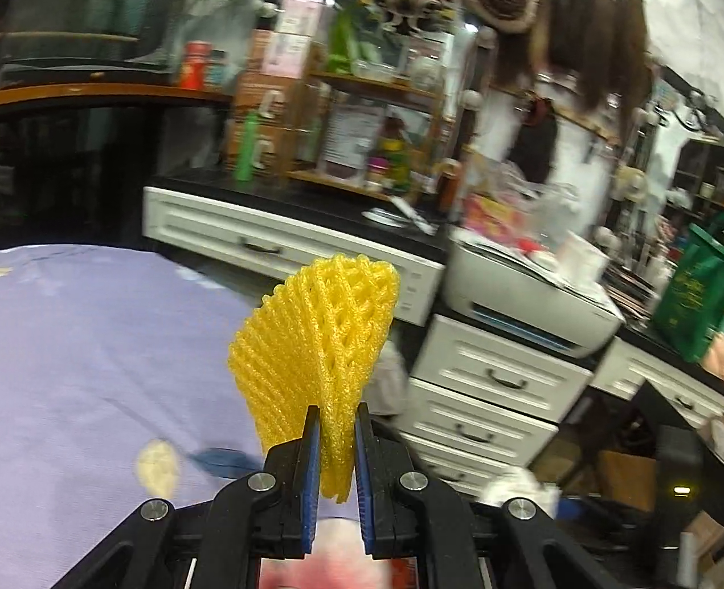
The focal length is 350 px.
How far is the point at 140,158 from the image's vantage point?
3.690 feet

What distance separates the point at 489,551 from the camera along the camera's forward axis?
6.0 cm

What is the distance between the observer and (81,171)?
1.093m

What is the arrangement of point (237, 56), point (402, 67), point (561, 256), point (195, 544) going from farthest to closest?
point (237, 56), point (402, 67), point (561, 256), point (195, 544)

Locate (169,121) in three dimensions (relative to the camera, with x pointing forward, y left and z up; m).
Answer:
(1.134, 0.757, 0.724)

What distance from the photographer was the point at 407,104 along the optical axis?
82.2 cm

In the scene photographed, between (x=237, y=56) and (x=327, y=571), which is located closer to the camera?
(x=327, y=571)

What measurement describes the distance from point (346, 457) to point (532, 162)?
3.229ft

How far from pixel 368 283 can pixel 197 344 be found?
238 mm

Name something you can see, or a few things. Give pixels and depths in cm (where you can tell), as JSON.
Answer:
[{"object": "yellow foam fruit net", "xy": [315, 331]}, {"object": "purple-clothed table", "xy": [53, 399], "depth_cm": 18.6}]

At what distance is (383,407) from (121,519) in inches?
28.18

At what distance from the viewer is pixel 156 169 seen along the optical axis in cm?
120.5

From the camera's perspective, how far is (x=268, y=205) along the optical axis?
0.746 m

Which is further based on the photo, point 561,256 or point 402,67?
point 402,67

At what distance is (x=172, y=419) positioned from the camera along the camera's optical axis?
0.219m

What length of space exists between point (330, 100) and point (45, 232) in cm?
127.4

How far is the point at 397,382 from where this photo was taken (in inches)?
31.09

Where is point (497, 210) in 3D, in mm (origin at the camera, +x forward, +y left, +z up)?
(699, -290, 183)
